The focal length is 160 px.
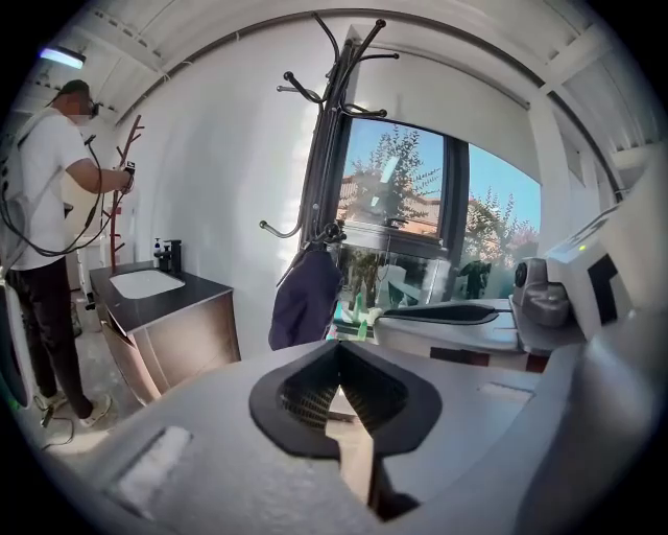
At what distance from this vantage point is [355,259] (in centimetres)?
93.0

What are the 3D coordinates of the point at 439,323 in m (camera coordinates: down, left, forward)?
(0.037, -0.066, 0.086)

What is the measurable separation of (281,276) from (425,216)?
2.649ft

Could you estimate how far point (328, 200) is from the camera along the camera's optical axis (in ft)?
2.645

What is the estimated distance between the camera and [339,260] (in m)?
0.956

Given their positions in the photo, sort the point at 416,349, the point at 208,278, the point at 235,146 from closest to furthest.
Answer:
the point at 416,349, the point at 235,146, the point at 208,278

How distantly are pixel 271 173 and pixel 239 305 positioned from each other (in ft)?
1.941

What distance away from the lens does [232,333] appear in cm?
65.3

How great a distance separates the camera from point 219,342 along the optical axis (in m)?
0.566

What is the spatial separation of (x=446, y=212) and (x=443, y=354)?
0.953 meters

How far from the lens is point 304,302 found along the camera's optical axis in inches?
9.11

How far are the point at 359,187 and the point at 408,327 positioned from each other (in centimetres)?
85.8

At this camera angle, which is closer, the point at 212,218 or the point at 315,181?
the point at 315,181

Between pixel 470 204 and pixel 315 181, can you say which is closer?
pixel 315 181

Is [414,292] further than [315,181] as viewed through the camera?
Yes

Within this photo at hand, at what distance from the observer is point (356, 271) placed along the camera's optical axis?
945mm

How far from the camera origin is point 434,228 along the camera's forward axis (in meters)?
0.799

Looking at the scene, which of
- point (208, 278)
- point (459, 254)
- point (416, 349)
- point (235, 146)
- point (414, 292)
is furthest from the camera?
point (414, 292)

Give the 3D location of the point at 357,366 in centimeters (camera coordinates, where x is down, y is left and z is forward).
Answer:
(6.0, -1.3, 8.4)

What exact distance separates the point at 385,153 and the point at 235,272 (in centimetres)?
99.6

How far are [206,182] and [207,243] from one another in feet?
1.000

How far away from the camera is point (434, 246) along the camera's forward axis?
78.8 cm

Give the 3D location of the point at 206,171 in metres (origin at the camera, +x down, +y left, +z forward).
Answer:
(-0.459, 0.639, 0.578)
